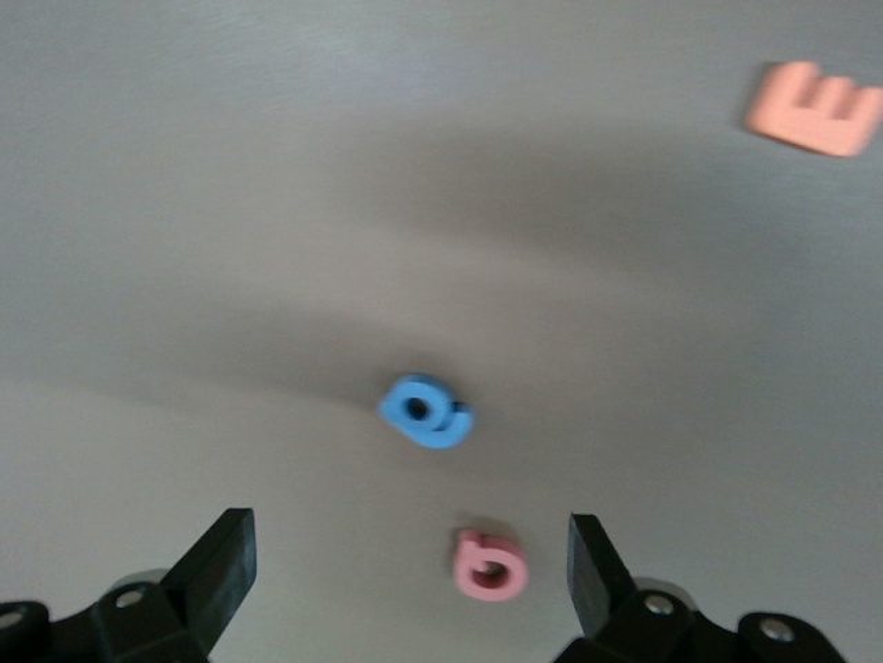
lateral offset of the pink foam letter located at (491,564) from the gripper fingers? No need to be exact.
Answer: Right 3 centimetres
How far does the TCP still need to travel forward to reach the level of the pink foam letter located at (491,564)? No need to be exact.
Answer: 8 centimetres
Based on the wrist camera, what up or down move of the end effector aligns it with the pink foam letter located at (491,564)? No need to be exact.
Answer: Down 5 centimetres
